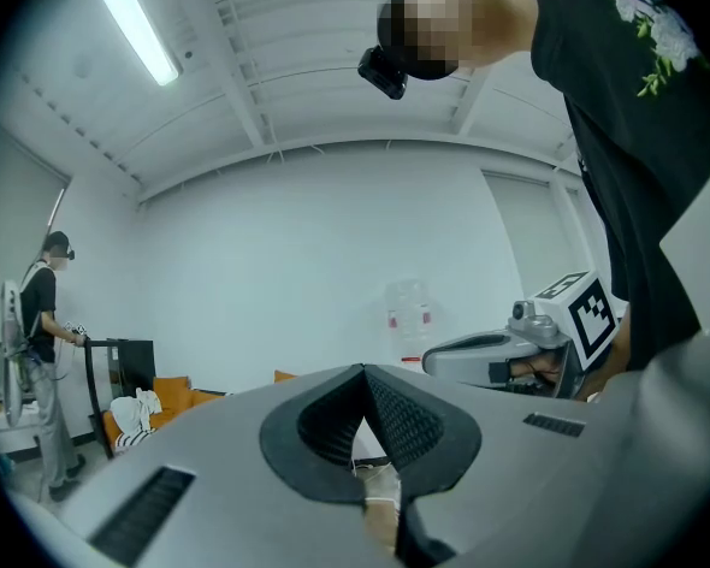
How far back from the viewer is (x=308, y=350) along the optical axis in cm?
127.2

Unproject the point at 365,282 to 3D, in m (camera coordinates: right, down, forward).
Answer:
(0.077, -0.014, 1.357)

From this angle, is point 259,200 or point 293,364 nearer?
point 293,364

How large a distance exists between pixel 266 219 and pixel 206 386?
157.7 centimetres

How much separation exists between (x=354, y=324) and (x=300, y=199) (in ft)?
3.88

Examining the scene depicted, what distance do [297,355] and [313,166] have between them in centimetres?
171.3

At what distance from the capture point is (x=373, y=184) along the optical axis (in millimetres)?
1517

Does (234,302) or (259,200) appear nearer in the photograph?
(234,302)

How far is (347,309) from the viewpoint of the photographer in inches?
52.01

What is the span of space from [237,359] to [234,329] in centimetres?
24.4

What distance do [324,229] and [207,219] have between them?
127.3 centimetres

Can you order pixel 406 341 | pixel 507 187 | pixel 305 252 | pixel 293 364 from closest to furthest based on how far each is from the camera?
1. pixel 406 341
2. pixel 293 364
3. pixel 305 252
4. pixel 507 187

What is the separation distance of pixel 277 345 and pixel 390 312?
878 millimetres

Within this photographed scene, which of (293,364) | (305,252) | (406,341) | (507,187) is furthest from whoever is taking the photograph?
(507,187)

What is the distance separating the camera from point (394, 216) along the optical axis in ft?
4.77

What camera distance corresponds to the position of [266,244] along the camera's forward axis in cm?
143.9

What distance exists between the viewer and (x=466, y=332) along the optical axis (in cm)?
126.6

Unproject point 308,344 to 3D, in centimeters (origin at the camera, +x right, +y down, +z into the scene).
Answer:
(-34.1, 44.7, 128.1)

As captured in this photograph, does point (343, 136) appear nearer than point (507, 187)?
Yes

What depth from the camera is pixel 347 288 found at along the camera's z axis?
1352mm

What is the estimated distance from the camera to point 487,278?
4.411 feet

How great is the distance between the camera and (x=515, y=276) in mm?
1348

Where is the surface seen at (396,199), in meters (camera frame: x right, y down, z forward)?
(0.363, -0.749, 1.484)
